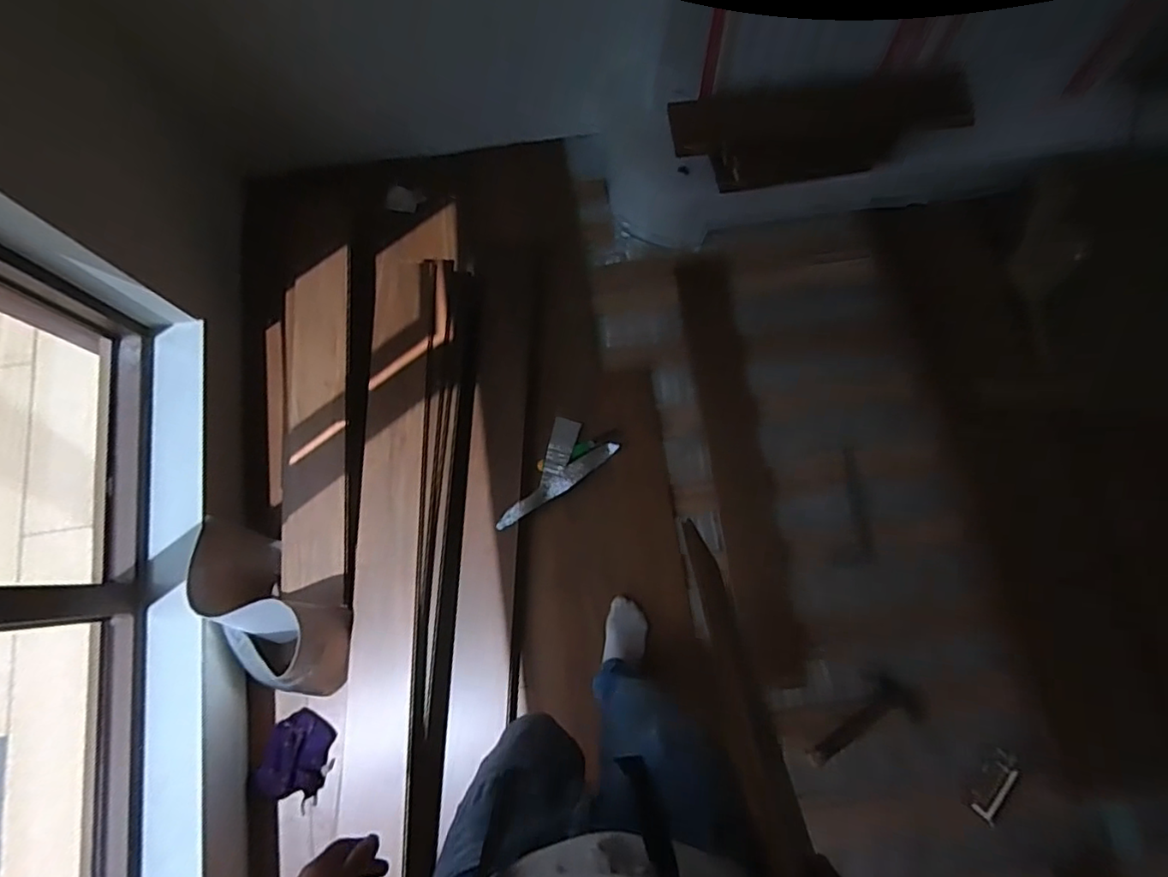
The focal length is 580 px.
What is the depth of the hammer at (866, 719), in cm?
132.9
